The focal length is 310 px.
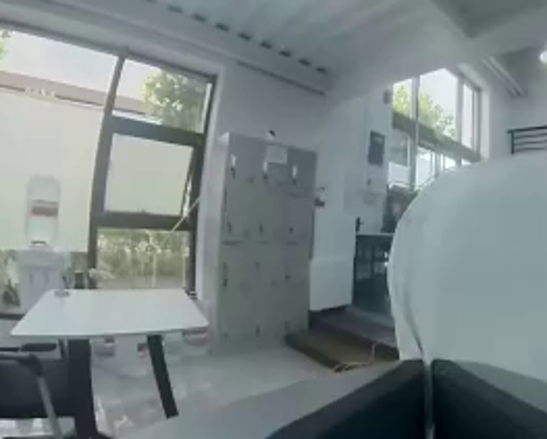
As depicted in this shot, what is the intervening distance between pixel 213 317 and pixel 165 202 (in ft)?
4.147

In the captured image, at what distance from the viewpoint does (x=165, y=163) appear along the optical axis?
3455 millimetres

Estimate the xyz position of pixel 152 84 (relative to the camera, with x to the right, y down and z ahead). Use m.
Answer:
(-1.301, -1.316, 3.298)

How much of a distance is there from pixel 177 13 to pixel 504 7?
2944mm

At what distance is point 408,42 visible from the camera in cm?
262.7

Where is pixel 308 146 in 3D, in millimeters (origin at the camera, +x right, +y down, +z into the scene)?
(391, -871, 3822)

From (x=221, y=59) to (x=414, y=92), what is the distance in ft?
10.621

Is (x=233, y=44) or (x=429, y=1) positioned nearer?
(x=429, y=1)

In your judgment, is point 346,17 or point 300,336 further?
point 300,336

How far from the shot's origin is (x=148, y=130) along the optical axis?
334.6 centimetres

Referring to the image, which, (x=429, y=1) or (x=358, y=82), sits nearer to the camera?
(x=429, y=1)

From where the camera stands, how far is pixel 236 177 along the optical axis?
2.945m

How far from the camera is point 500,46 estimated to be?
6.224 feet

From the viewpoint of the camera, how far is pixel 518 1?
157.8cm

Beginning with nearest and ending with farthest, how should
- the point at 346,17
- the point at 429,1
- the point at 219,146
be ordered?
the point at 429,1
the point at 346,17
the point at 219,146

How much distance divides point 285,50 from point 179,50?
3.597 ft

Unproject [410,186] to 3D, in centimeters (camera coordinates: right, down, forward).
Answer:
(216.4, -54.4, 478.2)

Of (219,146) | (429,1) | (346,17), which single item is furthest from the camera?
(219,146)

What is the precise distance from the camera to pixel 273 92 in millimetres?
3574

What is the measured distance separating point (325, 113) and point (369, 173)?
1067mm

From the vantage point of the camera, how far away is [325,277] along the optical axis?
342.8 cm

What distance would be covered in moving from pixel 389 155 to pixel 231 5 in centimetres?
301.1

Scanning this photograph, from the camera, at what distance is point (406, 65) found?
274.5cm
